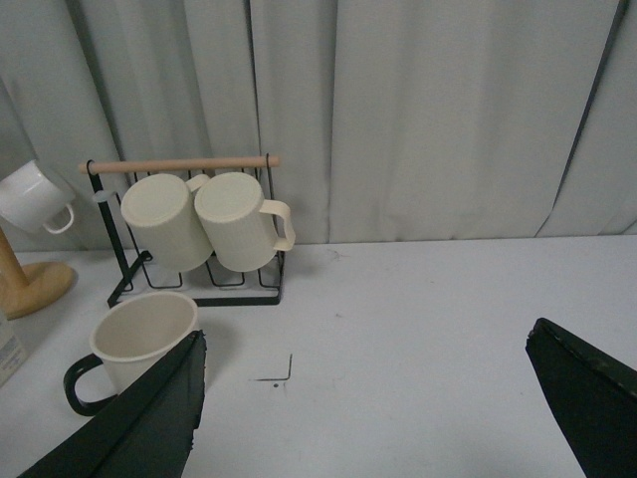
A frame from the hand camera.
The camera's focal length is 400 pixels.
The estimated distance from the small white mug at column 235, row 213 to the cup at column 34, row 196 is 10.9 in.
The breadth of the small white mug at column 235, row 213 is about 3.5 in.
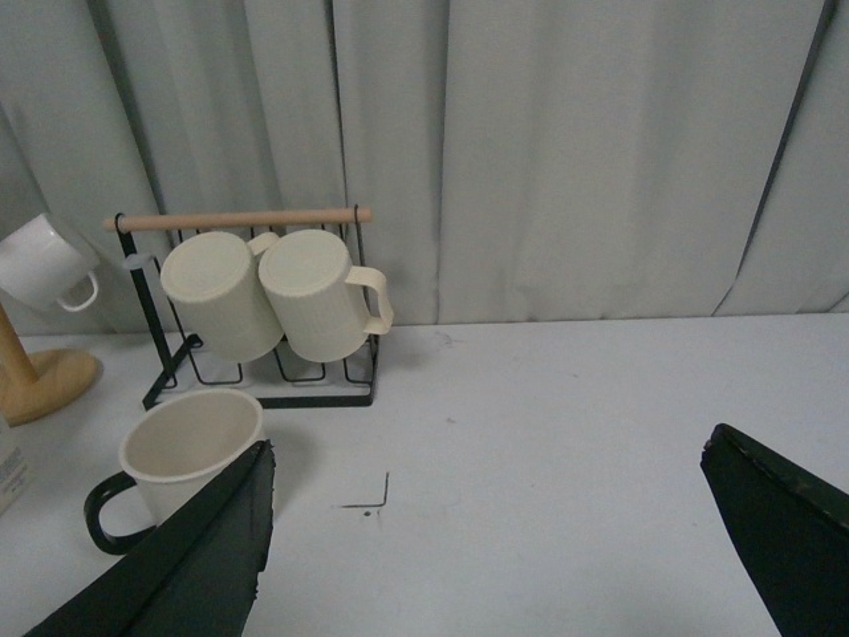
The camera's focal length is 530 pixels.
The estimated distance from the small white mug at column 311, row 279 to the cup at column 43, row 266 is 10.9 in.
